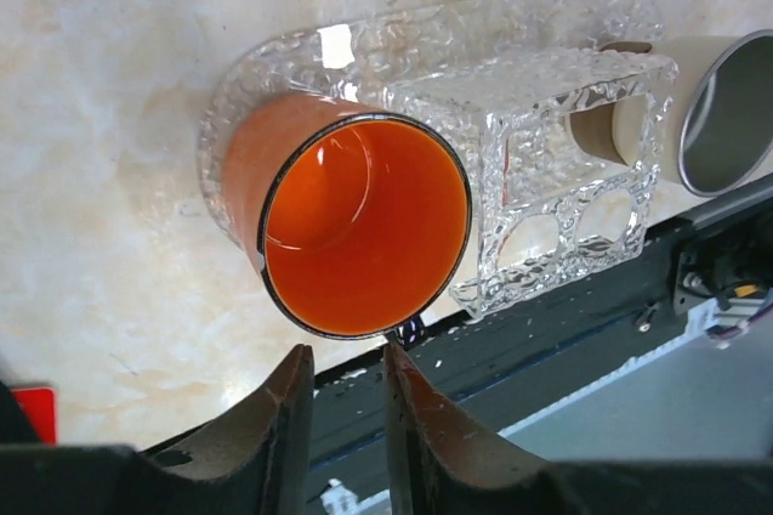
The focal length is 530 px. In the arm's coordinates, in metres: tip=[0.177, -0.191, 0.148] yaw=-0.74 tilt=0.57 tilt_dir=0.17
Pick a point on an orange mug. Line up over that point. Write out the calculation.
Orange mug: pixel (347, 190)
Where the gripper would land: (287, 276)
Offset right in the image ≈ 0.052 m
Offset up in the image ≈ 0.013 m
Image right, in the arm's axes = (cos(yaw), sin(yaw)) = (cos(-0.74), sin(-0.74)) = (0.738, -0.674)
Image up, in the arm's axes = (-sin(yaw), cos(yaw)) = (0.674, 0.738)
Move = offset right · image right + offset up · image up = 0.052 · (0.738, -0.674) + 0.013 · (0.674, 0.738) = (0.047, -0.025) m
Target = tip + move = (0.177, -0.191) + (0.047, -0.025) = (0.224, -0.216) m
Distance to move = √(0.047² + (-0.025)²) = 0.053 m
Lined up already (within 0.02 m)? 0.053 ≥ 0.02, so no
